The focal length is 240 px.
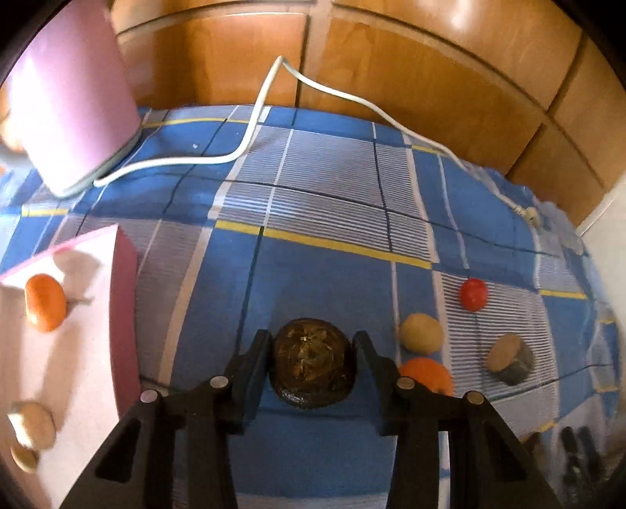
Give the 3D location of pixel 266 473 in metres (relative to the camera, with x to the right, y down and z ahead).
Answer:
(-0.022, 0.101, 0.087)

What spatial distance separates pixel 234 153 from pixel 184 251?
0.095 m

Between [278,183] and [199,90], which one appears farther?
[199,90]

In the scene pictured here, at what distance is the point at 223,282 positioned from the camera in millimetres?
134

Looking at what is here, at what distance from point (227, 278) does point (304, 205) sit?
3.10 inches

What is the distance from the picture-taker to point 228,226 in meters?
0.153

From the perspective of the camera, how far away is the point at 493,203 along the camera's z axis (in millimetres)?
203

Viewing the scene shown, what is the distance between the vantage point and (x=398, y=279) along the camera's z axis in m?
0.158

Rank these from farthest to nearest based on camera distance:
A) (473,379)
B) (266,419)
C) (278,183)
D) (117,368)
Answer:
(278,183) → (473,379) → (266,419) → (117,368)

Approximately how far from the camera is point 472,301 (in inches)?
5.70

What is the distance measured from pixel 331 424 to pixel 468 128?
0.396 meters

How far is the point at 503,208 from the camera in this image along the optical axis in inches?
7.88

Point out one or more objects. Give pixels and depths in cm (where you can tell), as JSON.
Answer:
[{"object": "tan round fruit", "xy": [421, 334], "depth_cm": 12.1}, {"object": "blue checked bedspread", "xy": [321, 204], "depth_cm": 17.7}, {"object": "white cable", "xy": [245, 145]}, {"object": "plug", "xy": [530, 213]}, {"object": "orange fruit", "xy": [45, 302]}, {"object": "pink box", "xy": [98, 313]}]

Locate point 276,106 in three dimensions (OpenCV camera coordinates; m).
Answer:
(-0.043, -0.207, 0.246)

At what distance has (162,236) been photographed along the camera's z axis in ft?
0.459

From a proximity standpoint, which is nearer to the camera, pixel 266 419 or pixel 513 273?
pixel 266 419

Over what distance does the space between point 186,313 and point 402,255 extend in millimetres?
149

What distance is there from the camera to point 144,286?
12.2 cm
